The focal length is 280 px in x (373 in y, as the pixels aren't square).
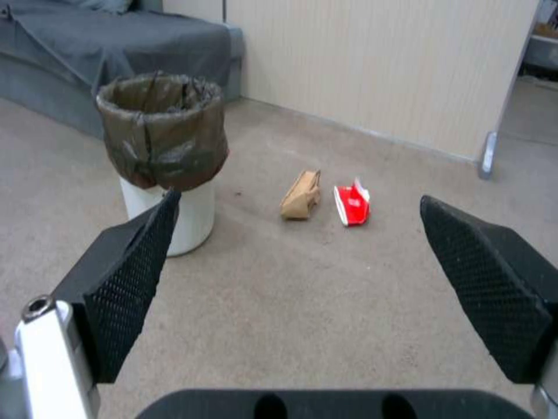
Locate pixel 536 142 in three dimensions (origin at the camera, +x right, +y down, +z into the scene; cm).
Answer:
(136.1, -26.8, 151.3)

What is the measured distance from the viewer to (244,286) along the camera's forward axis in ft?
1.990

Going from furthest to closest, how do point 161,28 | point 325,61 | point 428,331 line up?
point 325,61 > point 161,28 > point 428,331

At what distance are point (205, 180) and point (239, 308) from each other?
205 millimetres

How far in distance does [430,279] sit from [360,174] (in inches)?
17.70

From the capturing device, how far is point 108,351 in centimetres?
7.1

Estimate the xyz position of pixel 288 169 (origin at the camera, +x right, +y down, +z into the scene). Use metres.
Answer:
(0.029, -0.109, 1.030)

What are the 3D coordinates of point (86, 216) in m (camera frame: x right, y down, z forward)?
(-0.507, 0.012, 0.742)

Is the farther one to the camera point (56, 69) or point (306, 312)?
point (56, 69)

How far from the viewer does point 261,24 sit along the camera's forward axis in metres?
1.466

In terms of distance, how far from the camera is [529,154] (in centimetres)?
137.8

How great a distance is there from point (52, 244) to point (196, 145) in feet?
1.344

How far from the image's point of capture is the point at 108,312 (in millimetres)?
70

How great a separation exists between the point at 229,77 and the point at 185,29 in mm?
346

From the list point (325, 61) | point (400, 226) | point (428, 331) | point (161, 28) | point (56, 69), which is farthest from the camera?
point (325, 61)

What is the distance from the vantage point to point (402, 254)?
28.73 inches

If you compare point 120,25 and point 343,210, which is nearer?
point 343,210

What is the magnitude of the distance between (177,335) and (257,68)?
1.282 meters

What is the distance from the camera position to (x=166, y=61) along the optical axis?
3.420 feet

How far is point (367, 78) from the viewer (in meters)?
1.324

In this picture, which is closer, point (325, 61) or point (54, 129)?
point (54, 129)

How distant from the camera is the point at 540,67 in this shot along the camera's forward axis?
328.7cm

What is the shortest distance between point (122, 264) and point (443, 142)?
4.705ft
